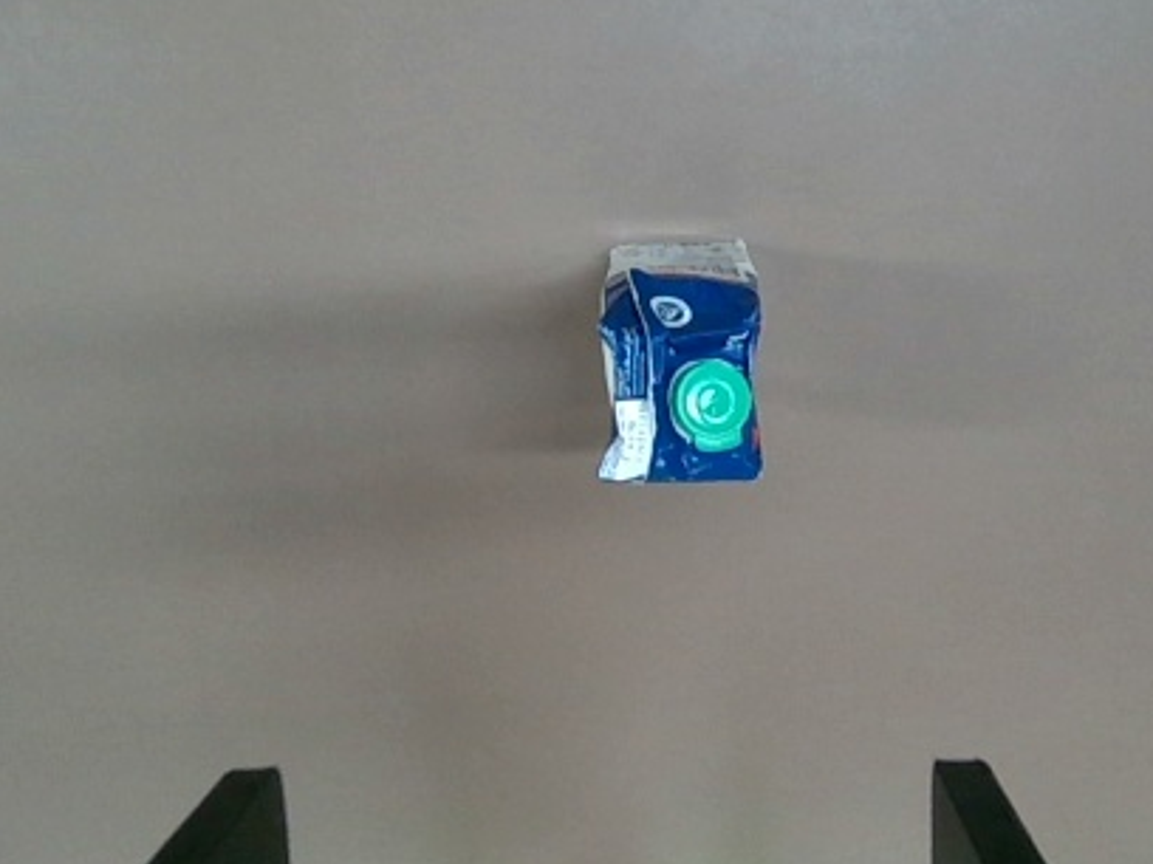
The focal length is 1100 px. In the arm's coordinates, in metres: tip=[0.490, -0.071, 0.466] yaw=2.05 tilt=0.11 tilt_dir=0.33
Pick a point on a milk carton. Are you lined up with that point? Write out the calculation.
Milk carton: pixel (682, 376)
Going straight down, the gripper lands at: (658, 379)
Offset right in the picture ≈ 0.009 m
Offset up in the picture ≈ 0.001 m
Picture right, in the arm's axes = (cos(yaw), sin(yaw)) = (cos(2.05), sin(2.05)) = (-0.461, 0.887)
Picture up, in the arm's axes = (-sin(yaw), cos(yaw)) = (-0.887, -0.461)
Move = offset right * picture right + offset up * picture up = 0.009 * (-0.461, 0.887) + 0.001 * (-0.887, -0.461) = (-0.005, 0.008) m
Target = tip + move = (0.490, -0.071) + (-0.005, 0.008) = (0.485, -0.063) m
Distance to move = sqrt((-0.005)^2 + 0.008^2) = 0.009 m
Lined up (within 0.02 m)? 0.009 < 0.02, so yes
